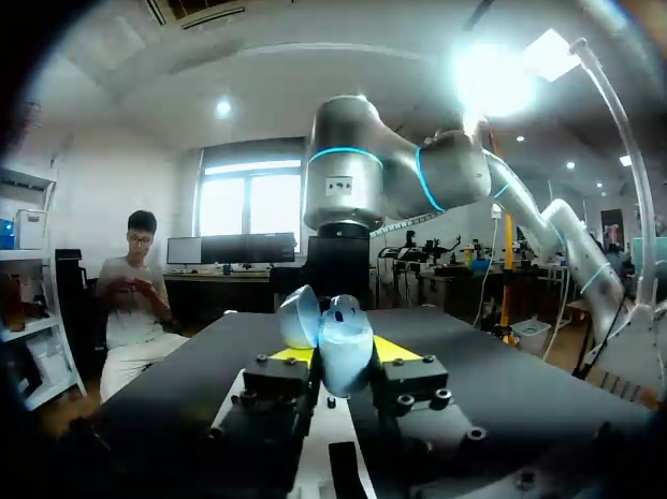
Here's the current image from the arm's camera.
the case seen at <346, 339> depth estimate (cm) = 9.6
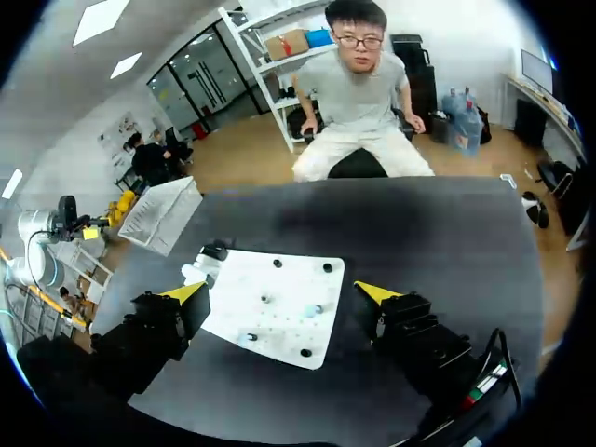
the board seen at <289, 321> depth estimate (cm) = 23.9
